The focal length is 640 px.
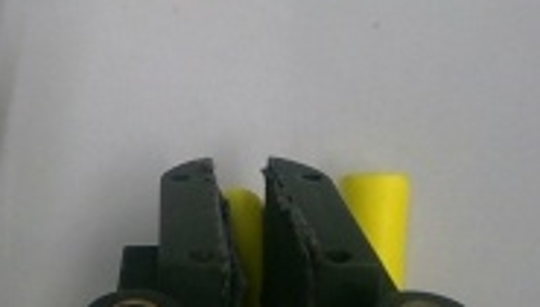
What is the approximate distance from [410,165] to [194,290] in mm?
71

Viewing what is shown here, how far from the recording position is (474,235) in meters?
0.132

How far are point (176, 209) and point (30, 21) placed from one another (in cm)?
6.6

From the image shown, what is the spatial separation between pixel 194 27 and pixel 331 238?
0.069 metres

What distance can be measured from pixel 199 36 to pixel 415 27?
4.7cm

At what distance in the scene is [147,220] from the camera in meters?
0.120

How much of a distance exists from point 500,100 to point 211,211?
3.21 inches

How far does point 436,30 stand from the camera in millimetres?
143

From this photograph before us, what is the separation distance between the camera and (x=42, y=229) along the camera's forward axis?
11.6cm

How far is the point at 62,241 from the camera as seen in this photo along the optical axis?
0.380ft

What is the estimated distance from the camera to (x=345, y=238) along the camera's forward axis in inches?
3.14

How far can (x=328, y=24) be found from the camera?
13.9 cm

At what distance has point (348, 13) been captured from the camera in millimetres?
141

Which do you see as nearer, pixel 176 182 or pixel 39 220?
pixel 176 182

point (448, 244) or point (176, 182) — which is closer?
point (176, 182)

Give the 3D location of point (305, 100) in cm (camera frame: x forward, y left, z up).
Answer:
(13.3, -0.7, 1.1)

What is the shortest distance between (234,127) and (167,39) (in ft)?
0.077

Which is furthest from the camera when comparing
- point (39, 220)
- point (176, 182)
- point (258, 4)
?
point (258, 4)

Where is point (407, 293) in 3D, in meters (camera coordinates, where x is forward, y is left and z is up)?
(0.076, -0.016, -0.016)

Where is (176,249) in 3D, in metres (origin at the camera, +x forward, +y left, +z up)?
(0.076, 0.012, -0.012)

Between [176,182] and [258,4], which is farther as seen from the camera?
[258,4]

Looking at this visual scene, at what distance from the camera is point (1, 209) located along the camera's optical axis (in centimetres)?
11.5

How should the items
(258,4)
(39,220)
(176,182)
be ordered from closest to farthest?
(176,182) → (39,220) → (258,4)
